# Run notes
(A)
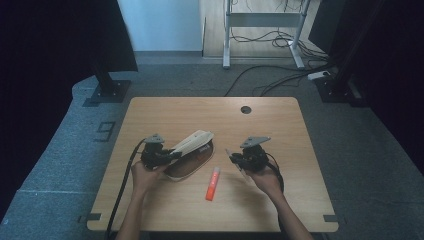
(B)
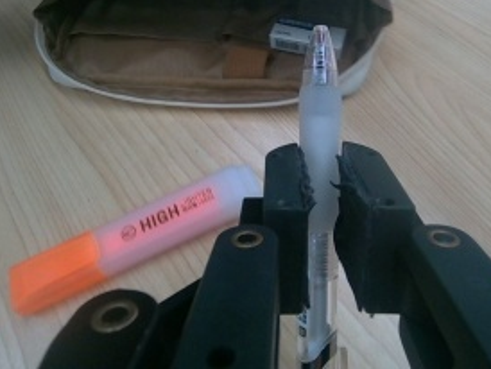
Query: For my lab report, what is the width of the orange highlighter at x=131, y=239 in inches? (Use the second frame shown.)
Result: 0.9 inches.
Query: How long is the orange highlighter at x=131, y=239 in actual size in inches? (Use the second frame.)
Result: 4.7 inches.
